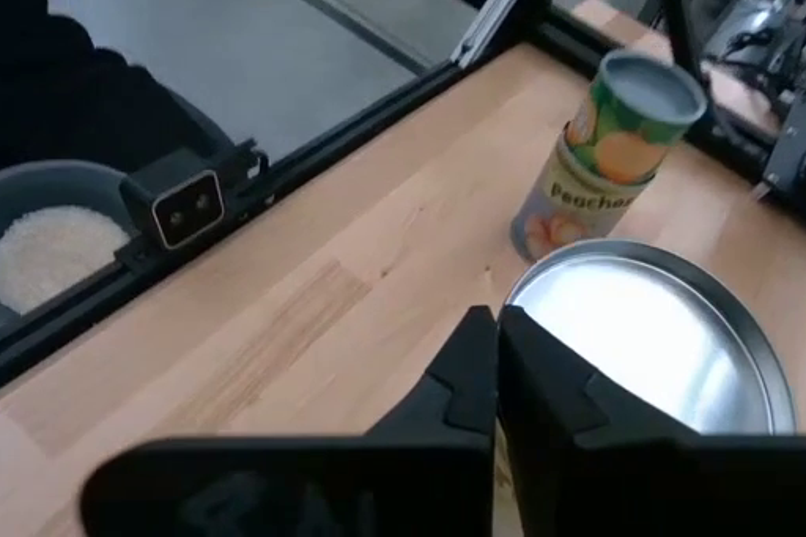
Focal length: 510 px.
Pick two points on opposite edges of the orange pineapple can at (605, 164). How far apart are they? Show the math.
Actual size ≈ 6.1 cm
Edge pixels: (559, 139), (644, 186)
Size in the image = √((644 − 559)² + (186 − 139)²) = 97 px
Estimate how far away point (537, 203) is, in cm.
36.0
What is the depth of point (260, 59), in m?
1.780
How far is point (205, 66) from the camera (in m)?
1.698
